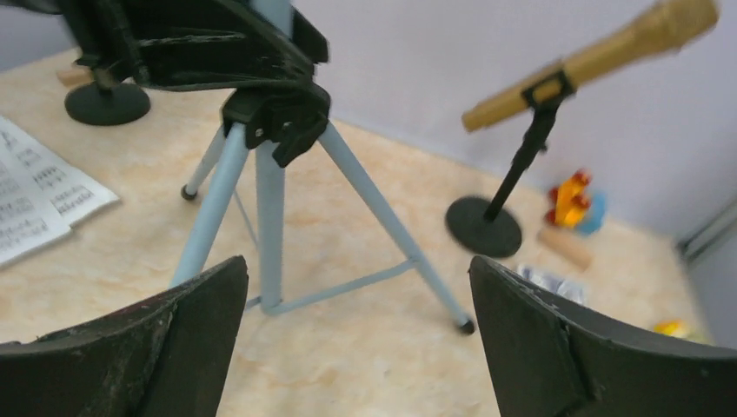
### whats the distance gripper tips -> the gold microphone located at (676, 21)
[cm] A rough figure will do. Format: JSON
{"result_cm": 35}

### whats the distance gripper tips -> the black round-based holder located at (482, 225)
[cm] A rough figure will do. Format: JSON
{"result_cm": 41}

